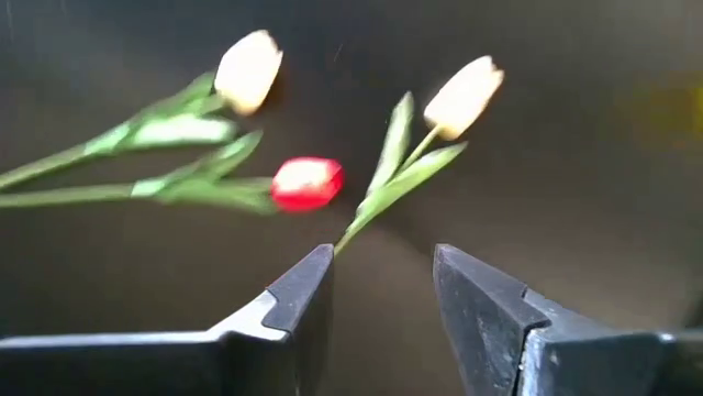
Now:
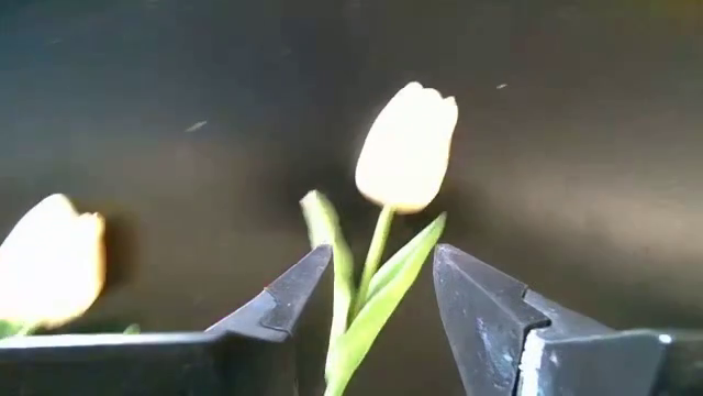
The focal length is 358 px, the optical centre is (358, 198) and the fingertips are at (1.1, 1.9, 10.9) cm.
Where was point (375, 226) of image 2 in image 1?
[423, 139]
